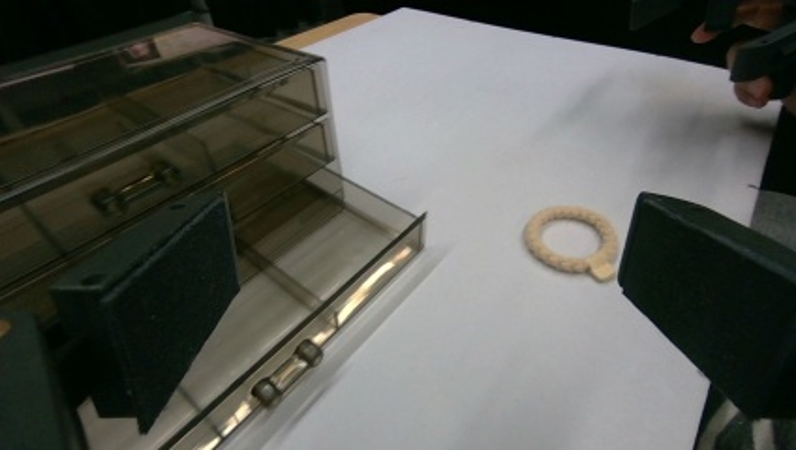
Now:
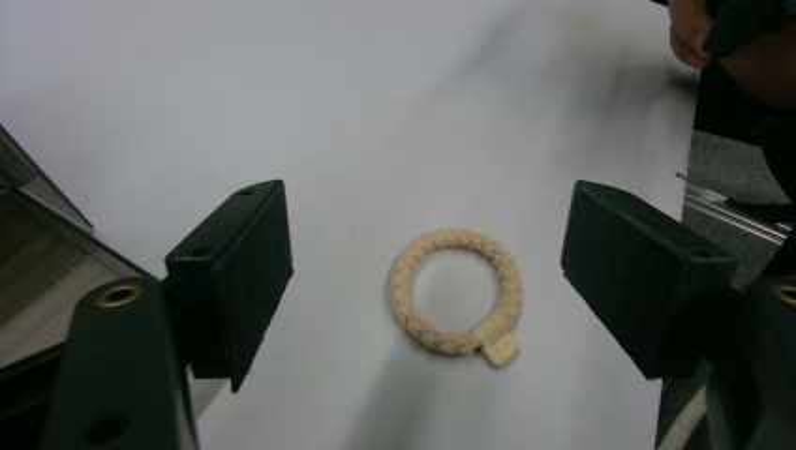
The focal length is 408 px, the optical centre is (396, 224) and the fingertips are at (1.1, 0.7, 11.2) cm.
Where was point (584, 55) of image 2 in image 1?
[663, 108]
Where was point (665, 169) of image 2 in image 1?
[736, 181]
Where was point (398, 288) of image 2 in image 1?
[532, 233]
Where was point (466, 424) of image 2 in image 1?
[580, 307]
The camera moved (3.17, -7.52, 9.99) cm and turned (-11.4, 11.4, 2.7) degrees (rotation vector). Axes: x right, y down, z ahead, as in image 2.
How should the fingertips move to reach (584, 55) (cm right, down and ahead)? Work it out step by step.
Match in image 1: (663, 108)
Lens distortion: small
Corrected for the turn = (663, 108) rotated by (11.4, -11.4, -2.7) degrees = (567, 20)
Shift in y = 20 - 55 = -35 px
Pixels from centre = 20 - 224 = -204 px
Depth = (focal length * move down - pixels from centre * move ahead) / shift = (408 * (-7.52) - (-204) * 9.99) / (-35) = (-3068.16 - (-2037.96)) / (-35) = -1030.2 / (-35) = 29.4 cm
Right of the camera: about 13.7 cm
Down from the camera: about -12.3 cm
From the fingertips = (right, down, depth) - fingertips = (13.7, -12.3, 29.4) - (1.1, 0.7, 11.2) = (12.6, -13.0, 18.2) cm
Is that point where the fingertips would close? no
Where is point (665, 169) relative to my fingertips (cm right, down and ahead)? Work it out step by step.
Match in image 1: (736, 181)
Lens distortion: small
Corrected for the turn = (736, 181) rotated by (11.4, -11.4, -2.7) degrees = (623, 94)
Shift in y = 94 - 169 = -75 px
Pixels from centre = 94 - 224 = -130 px
Depth = (focal length * move down - pixels from centre * move ahead) / shift = (408 * (-7.52) - (-130) * 9.99) / (-75) = (-3068.16 - (-1298.7)) / (-75) = -1769.46 / (-75) = 23.6 cm
Right of the camera: about 15.8 cm
Down from the camera: about -3.2 cm
From the fingertips = (right, down, depth) - fingertips = (15.8, -3.2, 23.6) - (1.1, 0.7, 11.2) = (14.7, -3.9, 12.4) cm
Is that point where the fingertips would close? no
